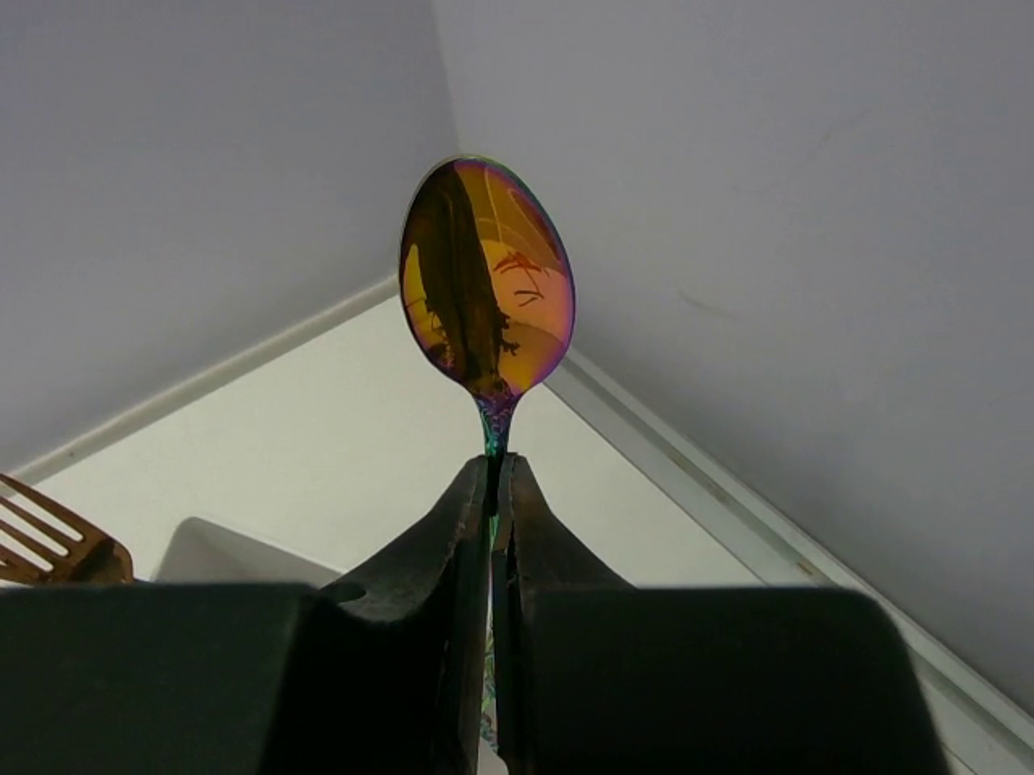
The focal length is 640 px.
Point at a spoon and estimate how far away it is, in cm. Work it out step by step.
Position in the image: (487, 281)
Endpoints: (421, 345), (566, 257)
Size in pixels = √((566 - 421)² + (345 - 257)²) = 170 px
Actual size ≈ 3.3 cm
Depth = focal length × actual size / size in pixels = 640 × 3.3 / 170 = 12.4 cm
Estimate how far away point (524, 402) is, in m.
0.441
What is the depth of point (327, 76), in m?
0.433
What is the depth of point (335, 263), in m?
0.520
